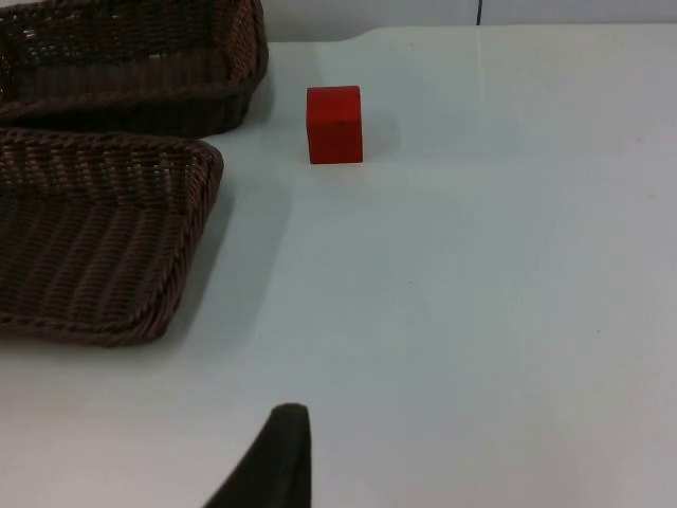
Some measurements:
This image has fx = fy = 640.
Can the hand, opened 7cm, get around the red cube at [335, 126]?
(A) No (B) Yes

B

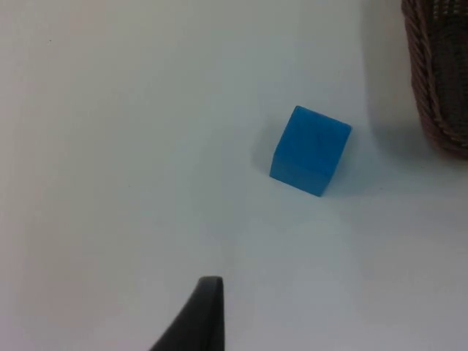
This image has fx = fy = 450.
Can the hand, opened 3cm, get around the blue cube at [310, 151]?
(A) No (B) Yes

A

